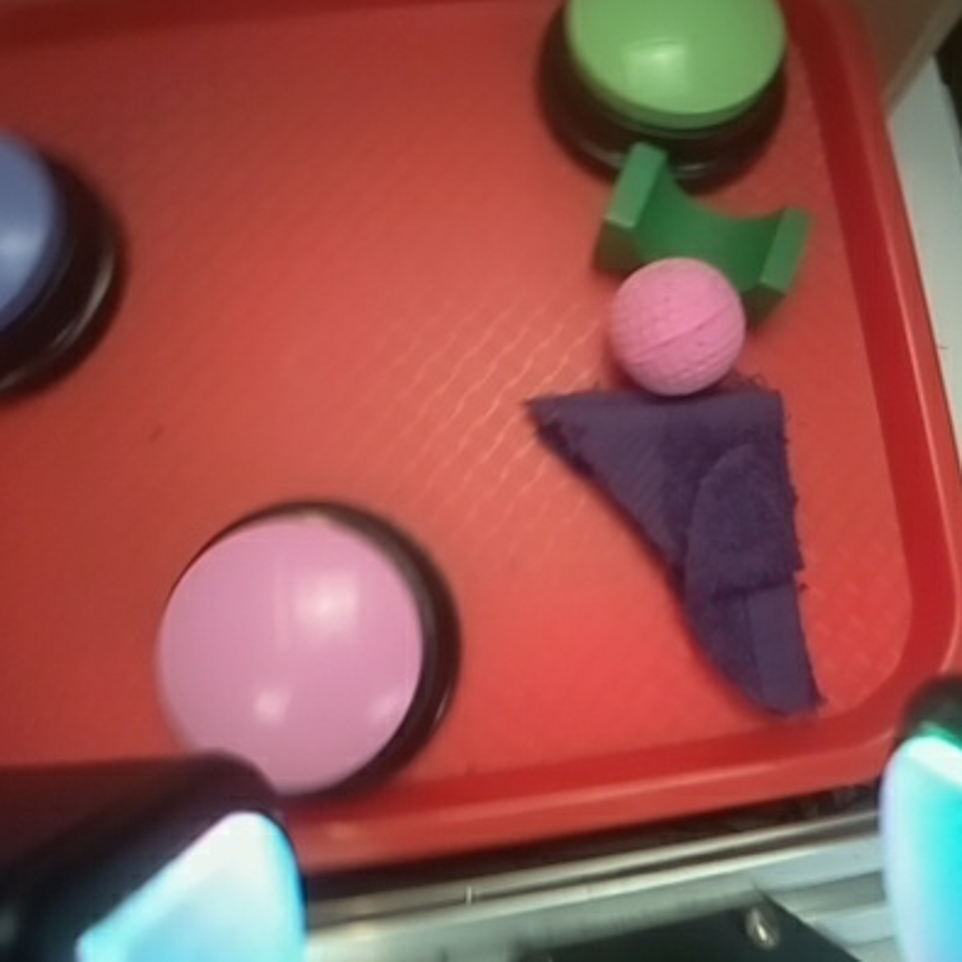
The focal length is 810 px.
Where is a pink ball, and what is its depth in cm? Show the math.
Pixel: (675, 333)
Opposite edges: (677, 260), (677, 394)
Span in pixels = 394 - 260 = 134 px
Real span ~ 4.0 cm
Distance from the camera = focal length * real span / span in pixels = 810 * 4.0 / 134 = 24.2 cm
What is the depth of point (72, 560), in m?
0.243
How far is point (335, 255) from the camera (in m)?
0.267
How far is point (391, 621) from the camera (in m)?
0.217
